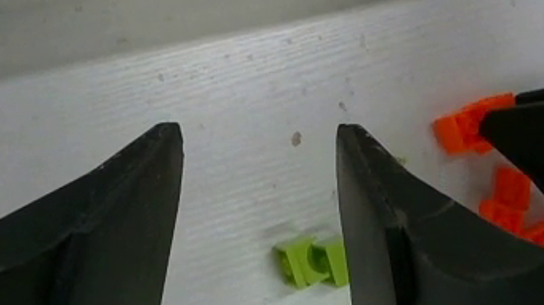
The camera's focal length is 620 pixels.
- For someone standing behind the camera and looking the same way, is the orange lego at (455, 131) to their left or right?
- Right.
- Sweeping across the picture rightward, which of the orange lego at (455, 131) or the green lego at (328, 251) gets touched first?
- The green lego.
